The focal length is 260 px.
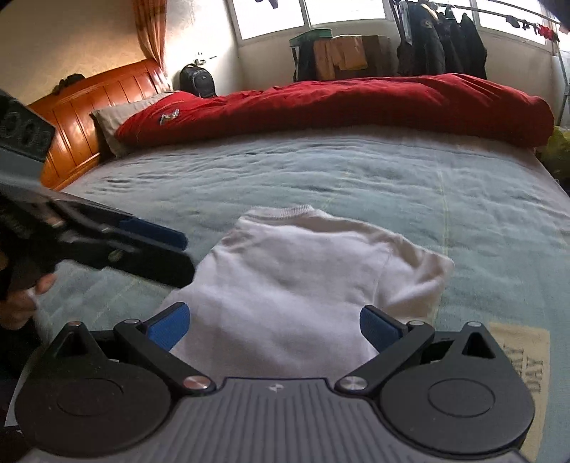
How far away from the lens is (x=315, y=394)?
54 millimetres

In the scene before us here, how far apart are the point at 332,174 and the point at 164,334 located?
1.255ft

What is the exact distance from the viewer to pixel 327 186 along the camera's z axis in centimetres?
39.3

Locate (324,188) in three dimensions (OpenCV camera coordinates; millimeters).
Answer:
(74, -86, 390)

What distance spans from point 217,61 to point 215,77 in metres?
0.20

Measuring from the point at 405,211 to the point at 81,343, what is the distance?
13.53 inches

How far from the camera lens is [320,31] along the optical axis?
1345 mm

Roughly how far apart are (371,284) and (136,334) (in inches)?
6.60

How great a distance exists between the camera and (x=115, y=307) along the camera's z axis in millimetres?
273

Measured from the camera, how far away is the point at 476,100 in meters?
0.46

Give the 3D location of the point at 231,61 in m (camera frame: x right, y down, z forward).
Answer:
(-0.436, -1.846, 2.191)

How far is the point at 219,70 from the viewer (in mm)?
2075

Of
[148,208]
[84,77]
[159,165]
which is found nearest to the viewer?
[148,208]

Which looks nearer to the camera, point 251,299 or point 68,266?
point 251,299

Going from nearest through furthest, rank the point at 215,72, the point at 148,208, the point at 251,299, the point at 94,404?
the point at 94,404 → the point at 251,299 → the point at 148,208 → the point at 215,72

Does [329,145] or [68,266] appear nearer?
[68,266]

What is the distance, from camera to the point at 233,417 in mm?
46

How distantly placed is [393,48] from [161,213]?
6.395 feet

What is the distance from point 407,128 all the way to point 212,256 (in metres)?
0.60

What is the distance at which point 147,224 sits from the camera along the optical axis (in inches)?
7.84

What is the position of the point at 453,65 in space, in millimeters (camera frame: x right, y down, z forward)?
(1107, -1115, 1079)

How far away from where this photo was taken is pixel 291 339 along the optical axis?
0.17 m

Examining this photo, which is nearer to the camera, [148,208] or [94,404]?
[94,404]
